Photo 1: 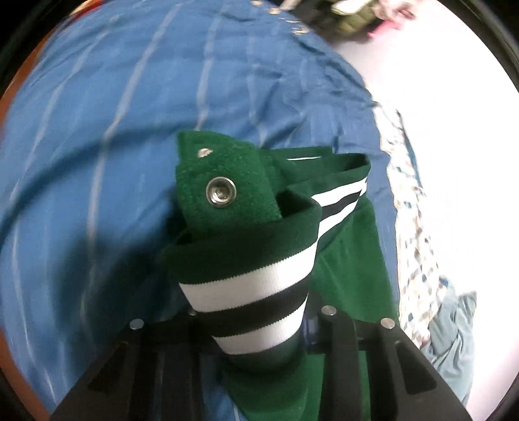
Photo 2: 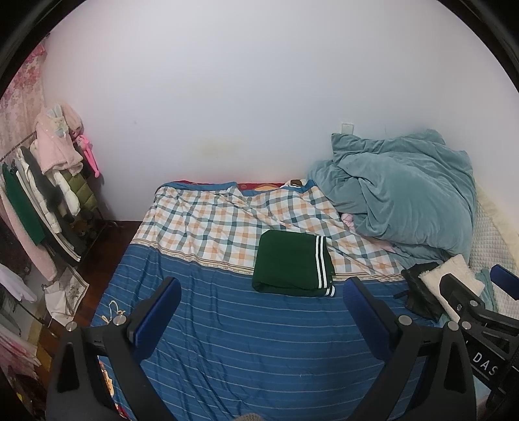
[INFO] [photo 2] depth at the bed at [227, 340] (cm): 55
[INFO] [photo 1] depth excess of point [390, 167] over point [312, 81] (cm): 25
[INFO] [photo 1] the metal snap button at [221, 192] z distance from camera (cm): 6
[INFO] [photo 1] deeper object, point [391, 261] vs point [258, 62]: point [391, 261]
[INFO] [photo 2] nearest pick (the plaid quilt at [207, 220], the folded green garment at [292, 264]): folded green garment
